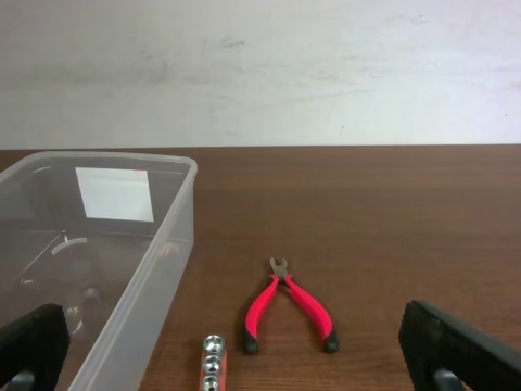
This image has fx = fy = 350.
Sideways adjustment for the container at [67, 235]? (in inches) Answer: left 7.9
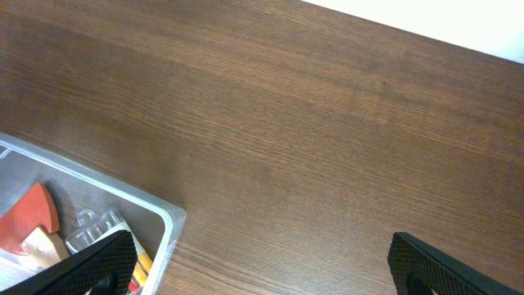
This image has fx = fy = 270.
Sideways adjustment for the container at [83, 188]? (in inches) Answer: left 9.9
